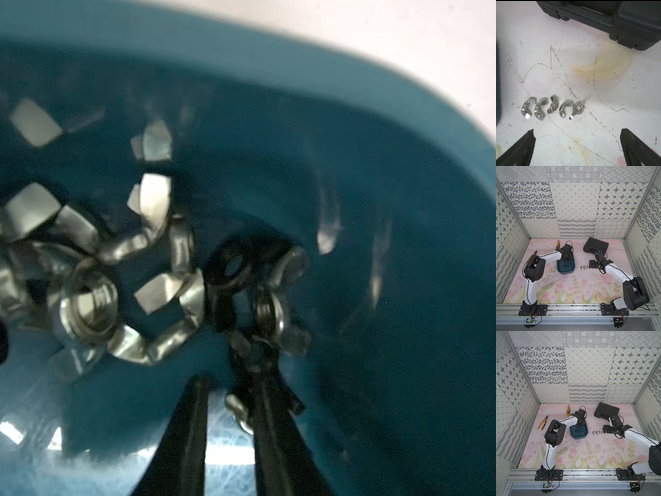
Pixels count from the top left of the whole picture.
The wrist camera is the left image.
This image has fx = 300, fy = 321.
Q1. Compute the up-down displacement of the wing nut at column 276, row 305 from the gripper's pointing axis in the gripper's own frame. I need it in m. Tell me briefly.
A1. About 0.027 m up.

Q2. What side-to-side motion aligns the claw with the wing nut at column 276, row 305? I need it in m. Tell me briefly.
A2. It comes to 0.013 m right.

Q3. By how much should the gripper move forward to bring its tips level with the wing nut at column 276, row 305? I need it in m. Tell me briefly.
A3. 0.007 m forward.

